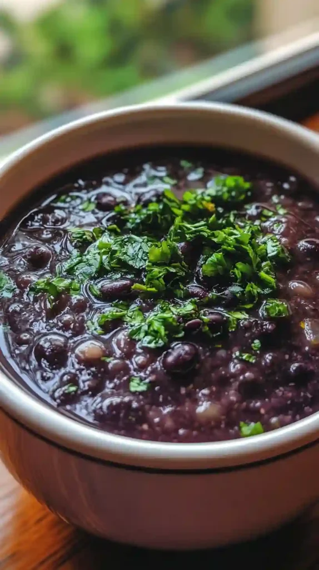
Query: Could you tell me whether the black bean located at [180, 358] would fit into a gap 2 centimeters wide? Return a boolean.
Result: true
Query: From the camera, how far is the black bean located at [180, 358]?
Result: 33 centimeters
